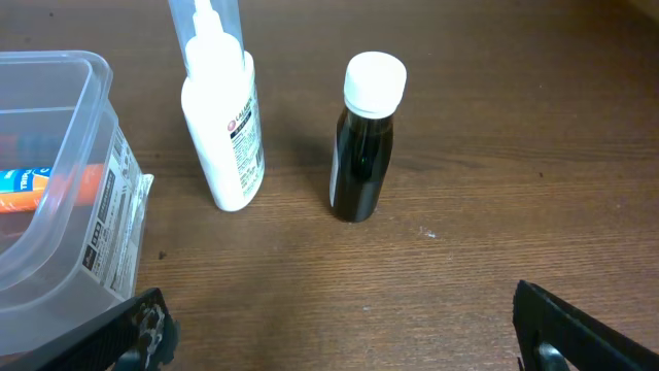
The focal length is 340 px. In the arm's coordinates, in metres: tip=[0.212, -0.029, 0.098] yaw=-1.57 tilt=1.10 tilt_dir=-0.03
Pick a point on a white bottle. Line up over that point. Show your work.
White bottle: at (218, 94)
Going straight down, the gripper lands: below the image
Offset right in the image ≈ -0.055 m
Offset up in the image ≈ 0.107 m
Image right, in the arm's axes = (cos(yaw), sin(yaw)) = (cos(-1.57), sin(-1.57)) = (0.001, -1.000)
Image up, in the arm's axes = (-sin(yaw), cos(yaw)) = (1.000, 0.001)
Move = offset right × image right + offset up × image up = -0.055 × (0.001, -1.000) + 0.107 × (1.000, 0.001) = (0.107, 0.055) m
Target = tip + move = (0.212, -0.029) + (0.107, 0.055) = (0.319, 0.026) m
Distance to move = √(0.107² + 0.055²) = 0.120 m
Already lined up (within 0.02 m)? 0.120 ≥ 0.02, so no
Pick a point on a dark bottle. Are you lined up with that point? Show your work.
Dark bottle: at (376, 75)
Going straight down, the gripper lands: below the image
Offset right in the image ≈ 0.023 m
Offset up in the image ≈ 0.111 m
Image right, in the arm's axes = (cos(yaw), sin(yaw)) = (cos(-1.57), sin(-1.57)) = (0.001, -1.000)
Image up, in the arm's axes = (-sin(yaw), cos(yaw)) = (1.000, 0.001)
Move = offset right × image right + offset up × image up = 0.023 × (0.001, -1.000) + 0.111 × (1.000, 0.001) = (0.111, -0.023) m
Target = tip + move = (0.212, -0.029) + (0.111, -0.023) = (0.323, -0.052) m
Distance to move = √(0.111² + (-0.023)²) = 0.113 m
Lined up (within 0.02 m)? 0.113 ≥ 0.02, so no
